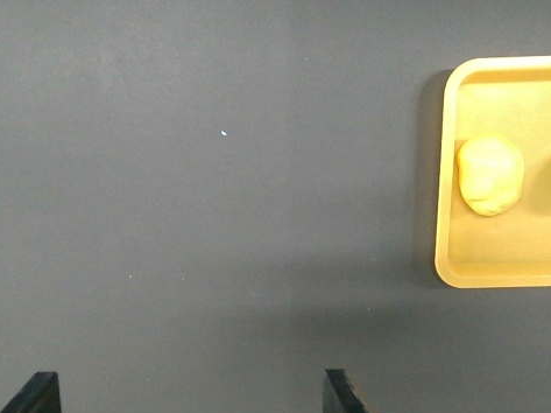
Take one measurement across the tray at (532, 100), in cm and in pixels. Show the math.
True size ≈ 26.4 cm
Edges: (512, 57), (512, 286)
Size in pixels = 286 − 57 = 229 px
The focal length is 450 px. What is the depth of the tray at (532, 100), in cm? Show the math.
Depth = focal length × true size / size in pixels = 450 × 26.4 / 229 = 51.9 cm
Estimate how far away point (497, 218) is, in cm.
55.0
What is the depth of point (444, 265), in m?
0.541
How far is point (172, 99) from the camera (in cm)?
53.7
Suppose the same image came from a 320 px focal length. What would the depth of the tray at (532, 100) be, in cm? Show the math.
Depth = focal length × true size / size in pixels = 320 × 26.4 / 229 = 36.9 cm
